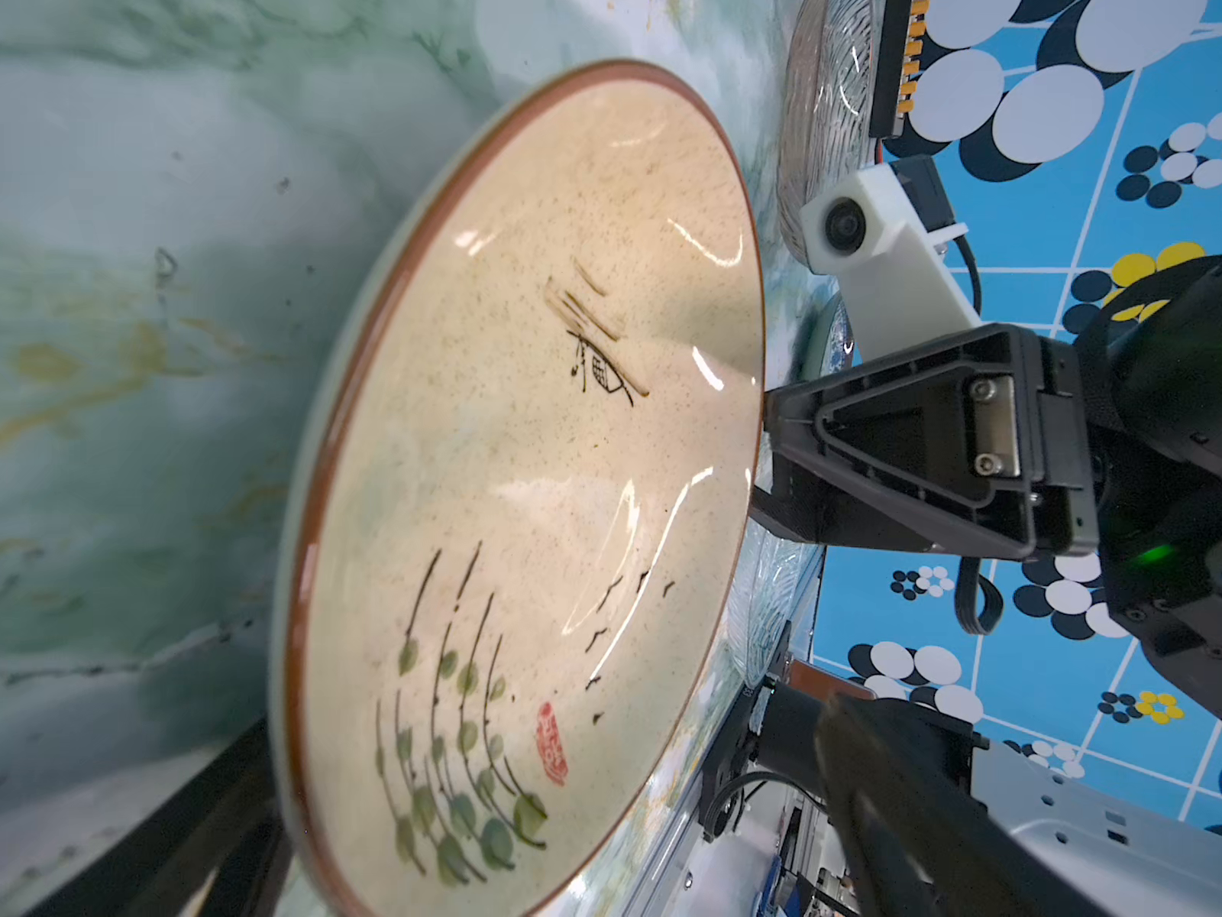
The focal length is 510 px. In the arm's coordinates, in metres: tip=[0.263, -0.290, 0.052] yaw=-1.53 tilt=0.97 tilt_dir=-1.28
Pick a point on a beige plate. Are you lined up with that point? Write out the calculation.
Beige plate: pixel (520, 498)
Where the gripper would land if lowered straight down: (443, 654)
Error right in the image: about 0.031 m
Error up in the image: about 0.023 m
Image right, in the arm's axes = (cos(yaw), sin(yaw)) = (cos(-1.53), sin(-1.53)) = (0.041, -0.999)
Image up, in the arm's axes = (-sin(yaw), cos(yaw)) = (0.999, 0.041)
Move = error right * image right + error up * image up = 0.031 * (0.041, -0.999) + 0.023 * (0.999, 0.041) = (0.024, -0.030) m
New position = tip + move = (0.263, -0.290) + (0.024, -0.030) = (0.287, -0.320) m
Distance to move = sqrt(0.024^2 + (-0.030)^2) = 0.038 m
Lined up (within 0.02 m)? 0.038 >= 0.02, so no
